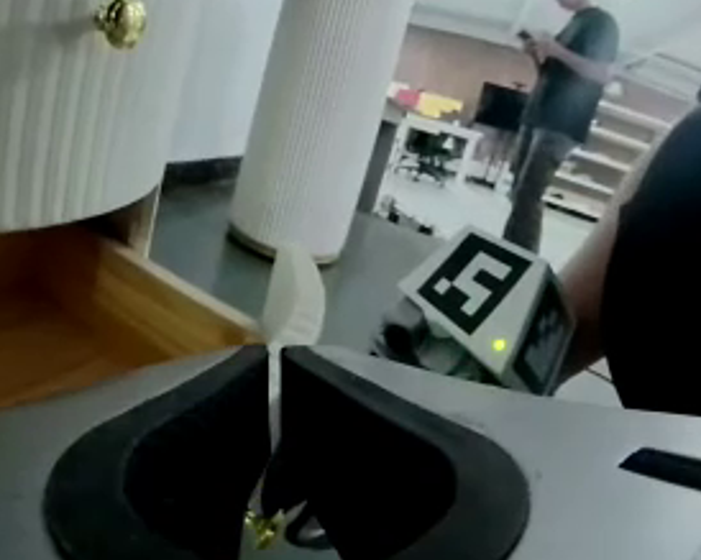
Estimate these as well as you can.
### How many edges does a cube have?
A cube has 12 edges.

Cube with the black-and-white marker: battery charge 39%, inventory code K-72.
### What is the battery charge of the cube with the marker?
39%

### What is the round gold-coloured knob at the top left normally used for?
Pulling something open

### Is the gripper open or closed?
The gripper looks closed or very nearly closed, with only a thin gap between its fingers.

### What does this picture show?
A close-up gripper view of curved white furniture with a wooden drawer pulled out, a cube with a black-and-white marker beside it, and a person standing in the room behind.

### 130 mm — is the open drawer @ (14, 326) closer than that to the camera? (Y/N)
N

